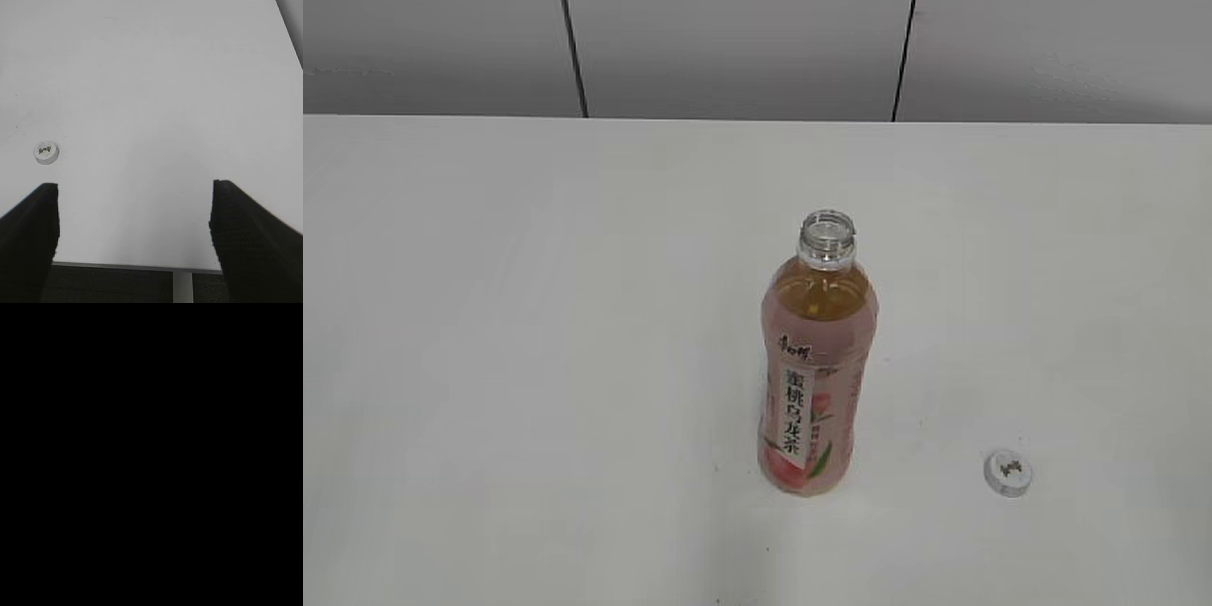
Question: Give an estimate of the distance between the cap at (46, 152) and pixel (101, 229). Report lengths in inches.
Answer: 4.8 in.

Question: Pixel (273, 217) closer than 1.9 in to the lens?
Answer: No.

Question: Tell me which of pixel (97, 97) and the cap at (46, 152) is more distant from the lens.
Answer: Pixel (97, 97).

Question: Report the depth value at pixel (101, 229). Report lengths in inches.
Answer: 13.8 in.

Question: Along the viewing direction, how far away is pixel (284, 66) (inches)?
Answer: 20.3 in.

Question: Is distance camera to pixel (225, 159) smaller than 30 in?
Answer: Yes.

Question: Please tell me the depth of pixel (0, 213) as seen from the camera. Report lengths in inches.
Answer: 13.9 in.

